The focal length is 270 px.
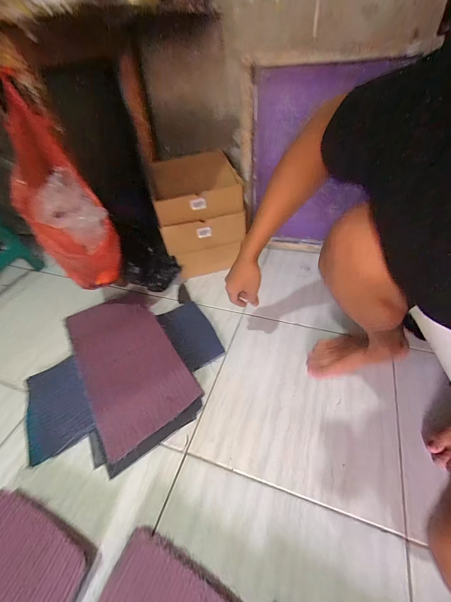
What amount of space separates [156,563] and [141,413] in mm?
259

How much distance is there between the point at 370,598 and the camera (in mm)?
414

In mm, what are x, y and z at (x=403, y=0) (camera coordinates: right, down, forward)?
(405, -684, 625)

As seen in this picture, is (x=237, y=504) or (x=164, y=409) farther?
(x=164, y=409)

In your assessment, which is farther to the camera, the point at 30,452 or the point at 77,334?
the point at 77,334

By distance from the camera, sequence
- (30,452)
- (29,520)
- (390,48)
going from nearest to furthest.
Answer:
(29,520)
(30,452)
(390,48)

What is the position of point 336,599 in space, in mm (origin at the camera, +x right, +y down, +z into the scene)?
(168, 452, 416)

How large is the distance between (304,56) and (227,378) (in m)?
0.94

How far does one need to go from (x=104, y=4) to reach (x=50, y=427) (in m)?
0.90

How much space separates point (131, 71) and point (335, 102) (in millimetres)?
648

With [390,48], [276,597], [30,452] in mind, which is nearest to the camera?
[276,597]

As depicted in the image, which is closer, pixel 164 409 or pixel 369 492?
pixel 369 492

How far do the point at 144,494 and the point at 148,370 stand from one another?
263 millimetres

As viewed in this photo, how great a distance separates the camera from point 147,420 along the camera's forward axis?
60.2cm

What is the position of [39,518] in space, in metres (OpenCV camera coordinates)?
(-0.322, 0.376, 0.474)

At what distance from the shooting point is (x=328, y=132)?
1.145 ft

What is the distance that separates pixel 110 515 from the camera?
502 mm

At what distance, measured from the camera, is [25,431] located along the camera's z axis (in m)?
0.62

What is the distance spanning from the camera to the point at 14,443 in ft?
1.99

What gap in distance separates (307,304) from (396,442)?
0.41 metres

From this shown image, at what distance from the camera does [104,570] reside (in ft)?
1.45

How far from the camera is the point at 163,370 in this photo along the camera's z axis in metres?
0.70

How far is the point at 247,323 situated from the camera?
80.5 centimetres
